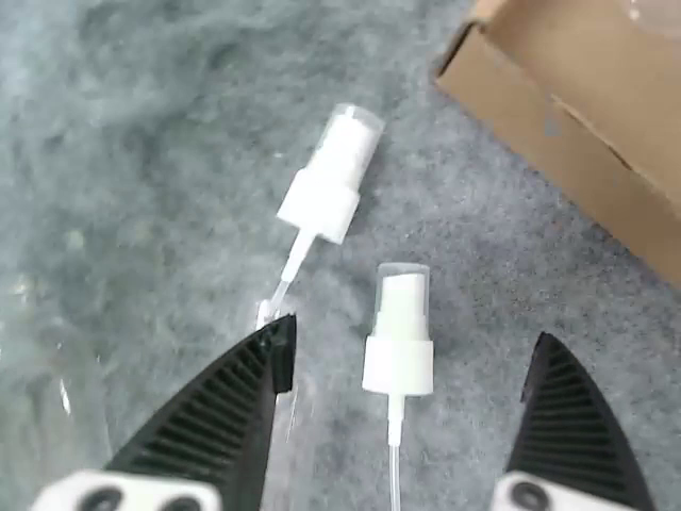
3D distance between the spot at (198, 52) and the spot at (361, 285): 3.9 in
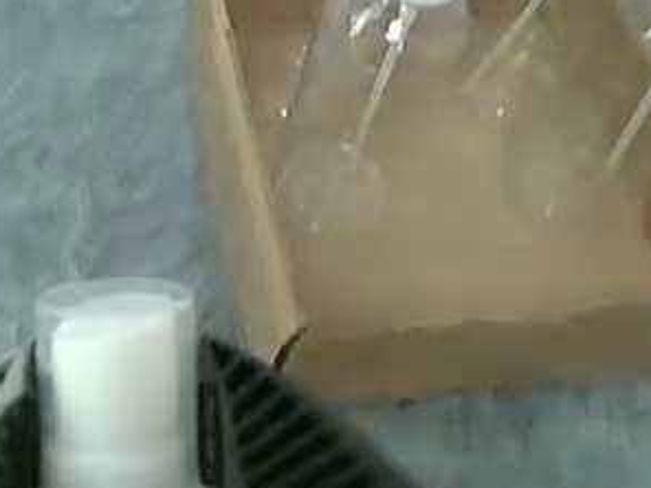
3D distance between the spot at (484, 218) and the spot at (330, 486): 11.8 in
